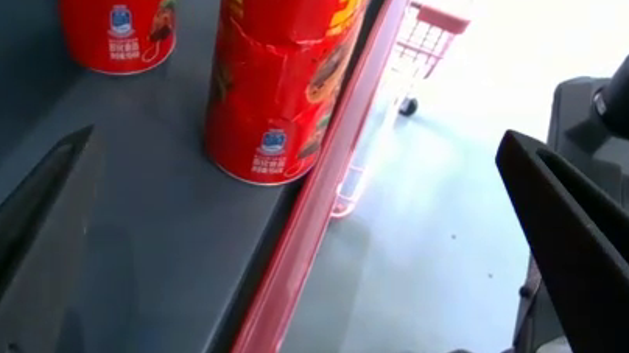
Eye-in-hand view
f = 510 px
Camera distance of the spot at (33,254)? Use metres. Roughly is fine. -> approximately 0.08 m
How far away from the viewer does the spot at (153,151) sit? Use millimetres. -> approximately 267 mm
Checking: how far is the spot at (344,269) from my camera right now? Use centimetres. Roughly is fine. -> approximately 128 cm
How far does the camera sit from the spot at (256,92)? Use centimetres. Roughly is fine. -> approximately 22 cm
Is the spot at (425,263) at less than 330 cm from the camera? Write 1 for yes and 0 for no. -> 1
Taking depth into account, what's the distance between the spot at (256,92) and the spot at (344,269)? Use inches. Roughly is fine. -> approximately 43 in
